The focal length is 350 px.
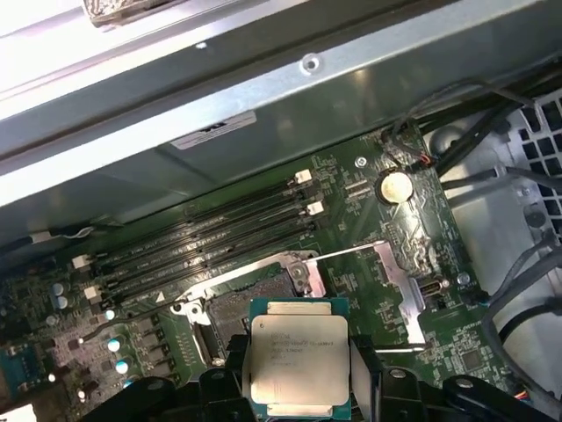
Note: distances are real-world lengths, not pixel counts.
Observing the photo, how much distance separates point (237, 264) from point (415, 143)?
0.140 metres

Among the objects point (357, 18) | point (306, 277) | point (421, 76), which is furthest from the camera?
point (306, 277)

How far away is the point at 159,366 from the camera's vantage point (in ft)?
0.731

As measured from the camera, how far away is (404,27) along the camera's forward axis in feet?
0.260

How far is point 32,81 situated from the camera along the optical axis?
0.253m

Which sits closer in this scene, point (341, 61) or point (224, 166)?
point (341, 61)

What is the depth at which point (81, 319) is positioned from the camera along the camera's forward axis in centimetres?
22.9

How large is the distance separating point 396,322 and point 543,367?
111 millimetres

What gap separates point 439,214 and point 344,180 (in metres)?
0.066

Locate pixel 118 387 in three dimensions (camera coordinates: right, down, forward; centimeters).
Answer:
(-10.6, 11.4, 22.8)

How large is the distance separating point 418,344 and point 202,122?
0.701ft

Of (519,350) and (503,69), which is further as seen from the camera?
(519,350)

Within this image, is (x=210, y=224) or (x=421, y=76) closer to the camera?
(x=421, y=76)

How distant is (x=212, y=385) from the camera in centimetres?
10.8

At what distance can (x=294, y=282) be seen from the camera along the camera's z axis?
0.730 ft

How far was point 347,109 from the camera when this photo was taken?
0.156m

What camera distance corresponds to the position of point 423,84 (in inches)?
6.39

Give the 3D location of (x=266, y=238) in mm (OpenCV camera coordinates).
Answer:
(-8, 15, 226)

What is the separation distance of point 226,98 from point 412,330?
0.667ft

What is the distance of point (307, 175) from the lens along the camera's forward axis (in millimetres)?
210

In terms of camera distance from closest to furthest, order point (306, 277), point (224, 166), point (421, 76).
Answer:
point (421, 76)
point (224, 166)
point (306, 277)

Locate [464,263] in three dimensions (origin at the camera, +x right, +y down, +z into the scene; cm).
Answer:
(11.8, 3.1, 22.1)
